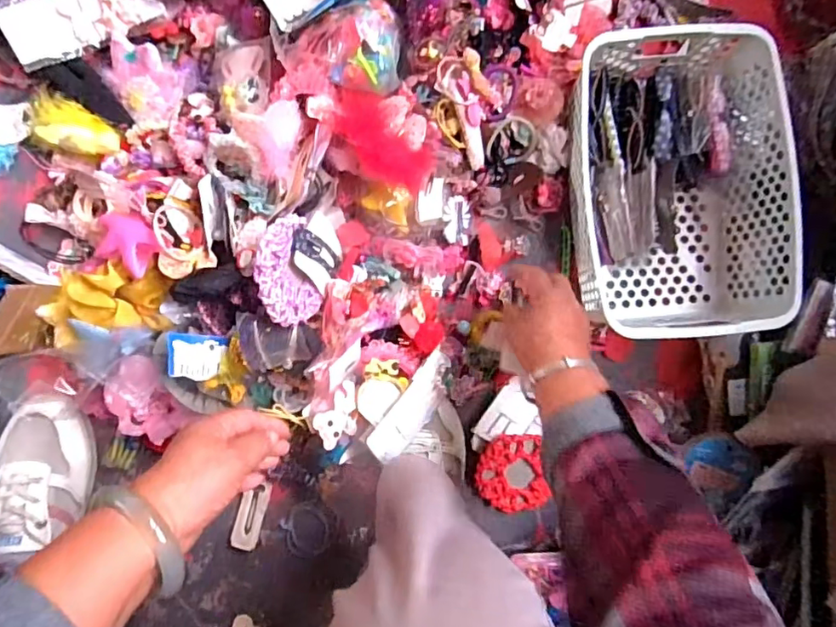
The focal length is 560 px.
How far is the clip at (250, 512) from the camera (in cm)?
61.2
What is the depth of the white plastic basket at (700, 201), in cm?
58.4
